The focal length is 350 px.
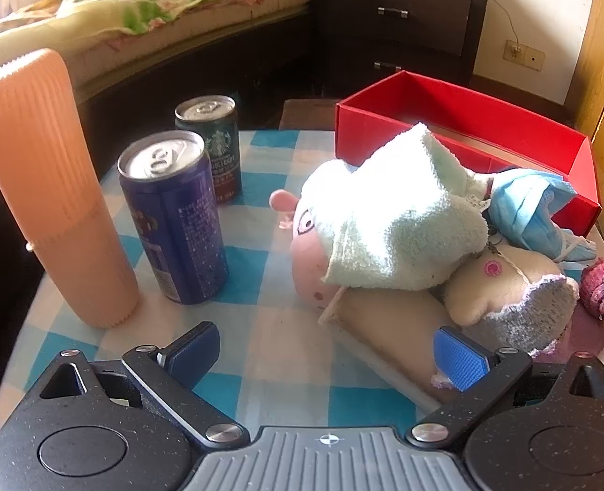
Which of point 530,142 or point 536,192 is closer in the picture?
point 536,192

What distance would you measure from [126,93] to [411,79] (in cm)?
44.3

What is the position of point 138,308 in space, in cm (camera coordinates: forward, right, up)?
(23.5, -12.1, -4.6)

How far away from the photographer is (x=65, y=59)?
337 mm

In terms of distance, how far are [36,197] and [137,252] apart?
14.3 cm

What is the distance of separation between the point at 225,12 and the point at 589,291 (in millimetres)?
768

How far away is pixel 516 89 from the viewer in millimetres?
1090

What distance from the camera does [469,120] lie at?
41.2 cm

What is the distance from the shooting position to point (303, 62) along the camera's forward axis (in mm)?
1072

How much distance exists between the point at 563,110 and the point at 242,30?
1205mm

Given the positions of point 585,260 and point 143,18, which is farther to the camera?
point 143,18

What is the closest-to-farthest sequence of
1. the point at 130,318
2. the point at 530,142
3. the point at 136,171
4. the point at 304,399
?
the point at 136,171 → the point at 304,399 → the point at 130,318 → the point at 530,142

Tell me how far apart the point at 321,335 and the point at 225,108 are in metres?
0.196

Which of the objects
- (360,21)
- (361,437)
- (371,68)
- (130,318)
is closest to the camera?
(361,437)

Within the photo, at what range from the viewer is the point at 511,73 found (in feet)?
3.513

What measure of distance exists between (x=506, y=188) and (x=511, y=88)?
1.275 meters

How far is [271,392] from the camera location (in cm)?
19.7

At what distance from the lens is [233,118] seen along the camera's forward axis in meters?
0.274

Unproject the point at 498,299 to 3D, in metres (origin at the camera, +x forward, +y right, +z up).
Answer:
(0.166, 0.106, -0.029)

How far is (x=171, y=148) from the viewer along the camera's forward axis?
18.7cm

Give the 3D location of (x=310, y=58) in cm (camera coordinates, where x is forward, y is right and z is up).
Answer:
(105.9, 2.0, 62.7)

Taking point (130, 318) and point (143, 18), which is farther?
point (143, 18)

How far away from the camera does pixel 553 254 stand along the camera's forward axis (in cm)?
19.0
